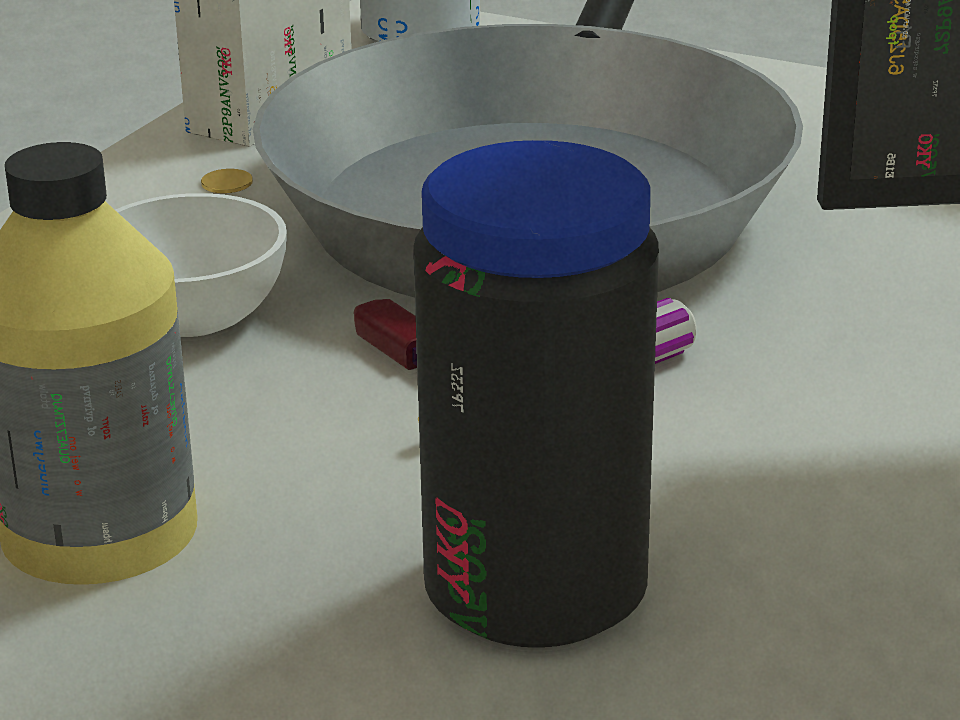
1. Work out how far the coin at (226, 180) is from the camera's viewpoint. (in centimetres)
94.5
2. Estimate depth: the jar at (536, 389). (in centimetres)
58.5
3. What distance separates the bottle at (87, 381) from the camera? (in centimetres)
63.4
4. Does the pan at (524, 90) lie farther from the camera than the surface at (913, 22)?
yes
